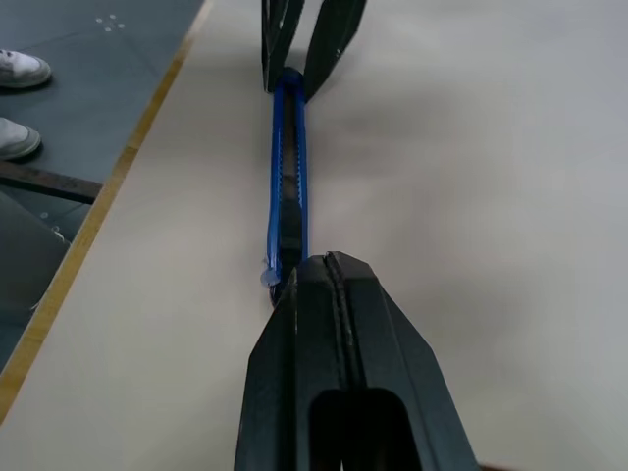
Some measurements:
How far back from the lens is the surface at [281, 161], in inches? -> 5.8 in.
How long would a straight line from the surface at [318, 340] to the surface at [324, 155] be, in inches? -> 4.2 in.
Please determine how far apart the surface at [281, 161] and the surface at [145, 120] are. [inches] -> 2.4 in.
